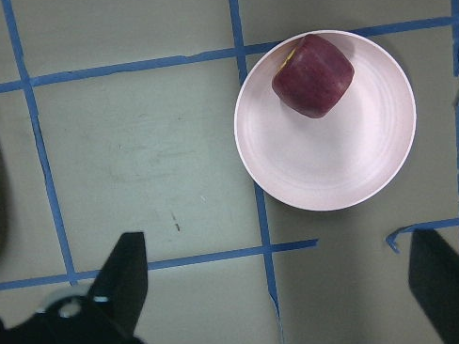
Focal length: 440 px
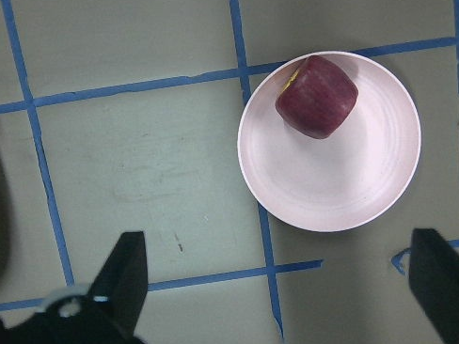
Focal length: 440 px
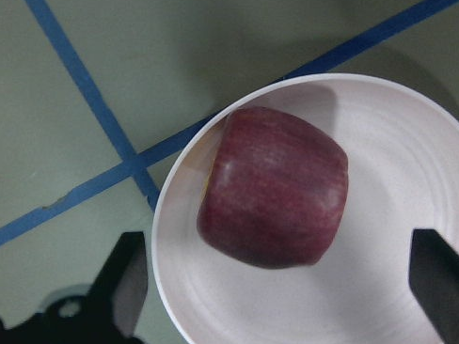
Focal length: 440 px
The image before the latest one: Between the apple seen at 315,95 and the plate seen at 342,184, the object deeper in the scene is the plate.
